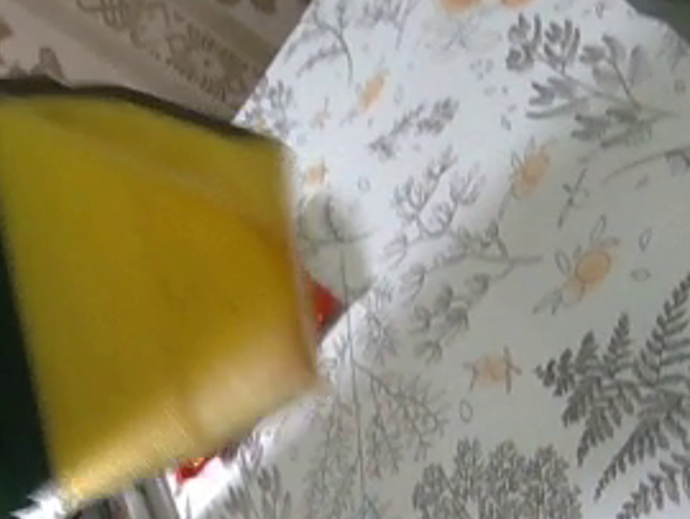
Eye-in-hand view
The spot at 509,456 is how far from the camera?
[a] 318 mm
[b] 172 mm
a
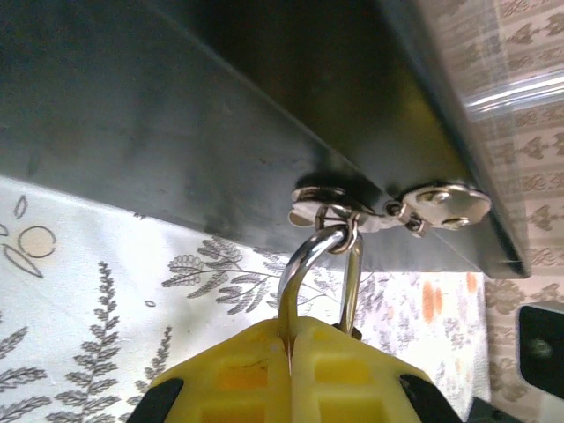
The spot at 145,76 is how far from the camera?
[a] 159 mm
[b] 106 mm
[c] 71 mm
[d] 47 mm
d
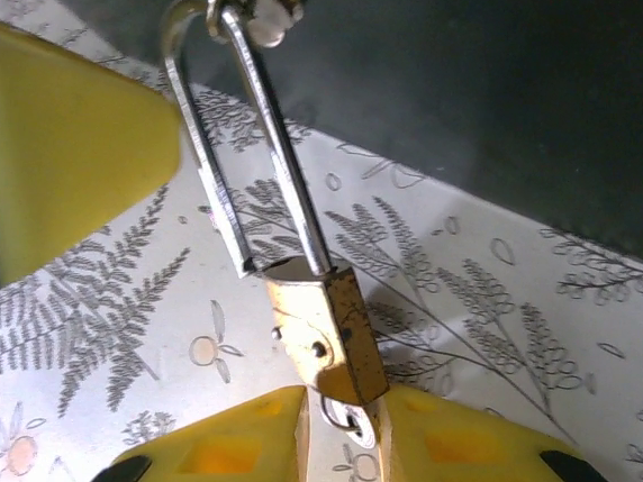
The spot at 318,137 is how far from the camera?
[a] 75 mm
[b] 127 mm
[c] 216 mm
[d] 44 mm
b
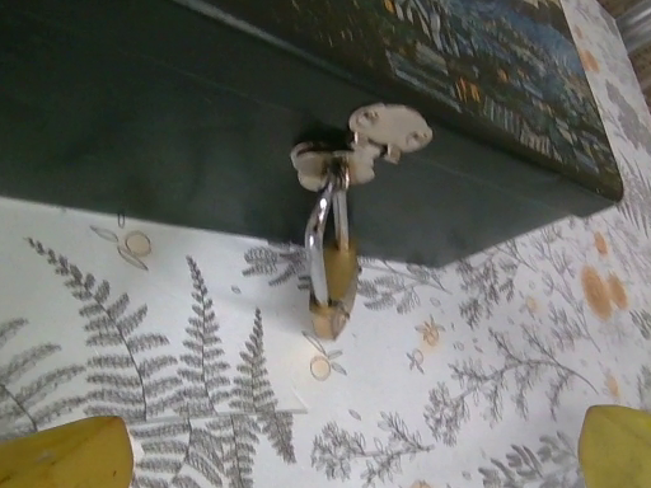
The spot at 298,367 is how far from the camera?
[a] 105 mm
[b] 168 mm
b
